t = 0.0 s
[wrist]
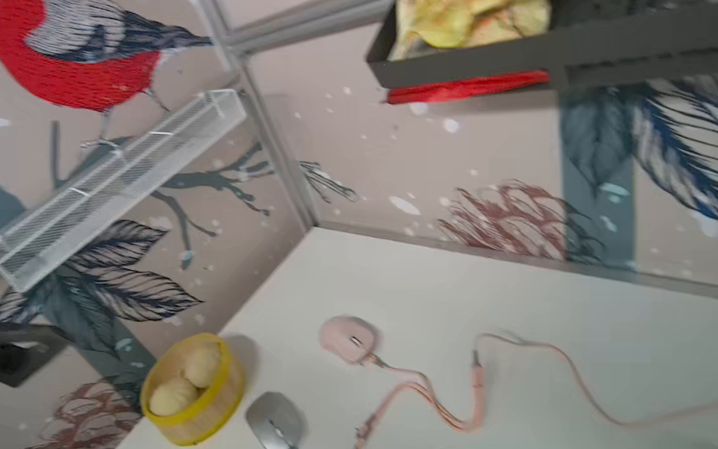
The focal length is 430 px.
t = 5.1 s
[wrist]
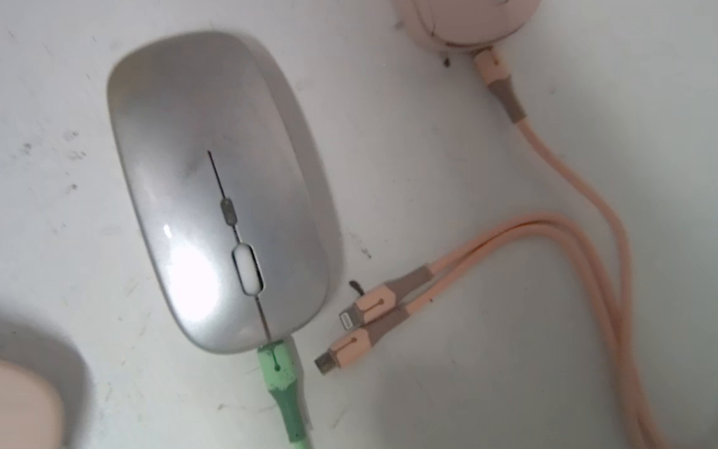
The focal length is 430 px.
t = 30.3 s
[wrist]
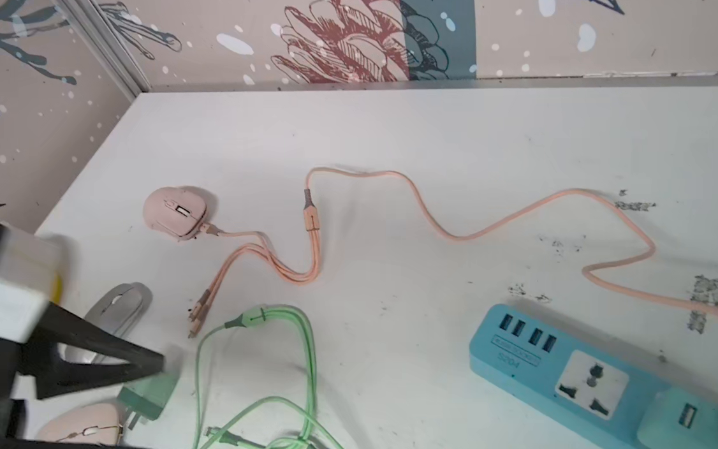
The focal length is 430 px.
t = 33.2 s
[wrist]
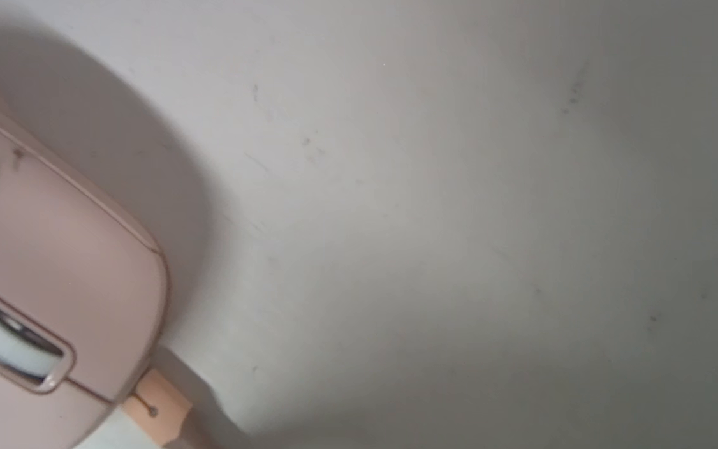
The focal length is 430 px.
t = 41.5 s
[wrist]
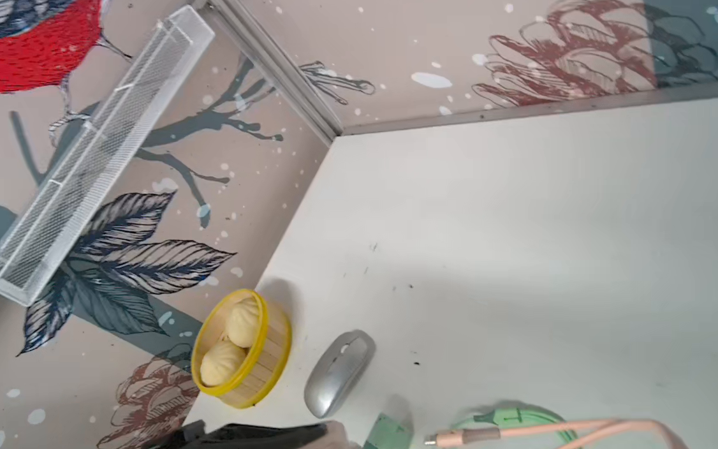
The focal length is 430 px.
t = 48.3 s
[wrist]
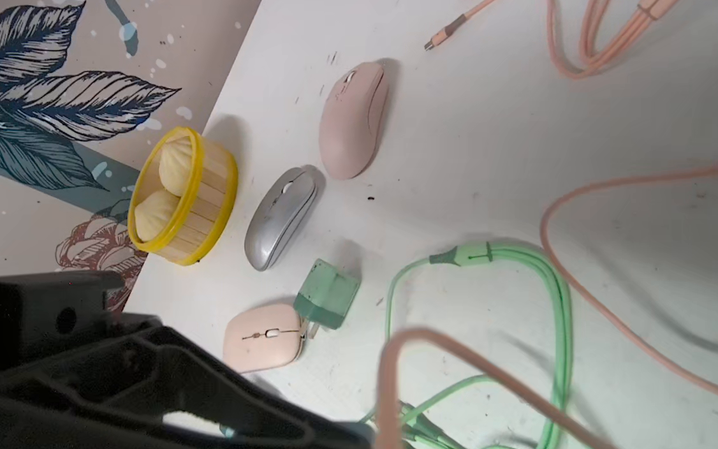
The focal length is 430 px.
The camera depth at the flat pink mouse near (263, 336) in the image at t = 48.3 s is 39cm.
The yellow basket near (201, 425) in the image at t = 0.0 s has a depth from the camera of 62cm.
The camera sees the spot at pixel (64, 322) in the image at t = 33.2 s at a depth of 7cm.
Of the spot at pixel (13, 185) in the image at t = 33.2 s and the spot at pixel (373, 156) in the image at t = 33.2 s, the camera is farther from the spot at pixel (373, 156) in the image at t = 33.2 s.
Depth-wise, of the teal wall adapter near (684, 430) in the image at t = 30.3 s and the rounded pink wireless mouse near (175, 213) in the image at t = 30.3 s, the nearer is the teal wall adapter.
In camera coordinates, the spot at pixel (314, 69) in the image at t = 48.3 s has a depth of 52cm.
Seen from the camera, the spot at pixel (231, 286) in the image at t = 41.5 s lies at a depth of 81cm.
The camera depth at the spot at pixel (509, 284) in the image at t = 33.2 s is 11cm.
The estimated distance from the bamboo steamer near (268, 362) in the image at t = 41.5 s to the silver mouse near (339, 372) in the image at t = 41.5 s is 13cm.
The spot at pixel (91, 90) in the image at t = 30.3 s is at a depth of 75cm.
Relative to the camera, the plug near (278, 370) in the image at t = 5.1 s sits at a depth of 15cm.
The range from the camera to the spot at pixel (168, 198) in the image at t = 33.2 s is 10cm.
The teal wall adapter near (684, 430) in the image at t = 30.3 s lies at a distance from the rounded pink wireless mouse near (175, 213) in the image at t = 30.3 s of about 50cm.
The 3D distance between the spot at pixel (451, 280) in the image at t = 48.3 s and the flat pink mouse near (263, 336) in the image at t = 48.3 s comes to 18cm.
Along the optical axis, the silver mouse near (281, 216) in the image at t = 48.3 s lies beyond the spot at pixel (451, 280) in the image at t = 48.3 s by 11cm.
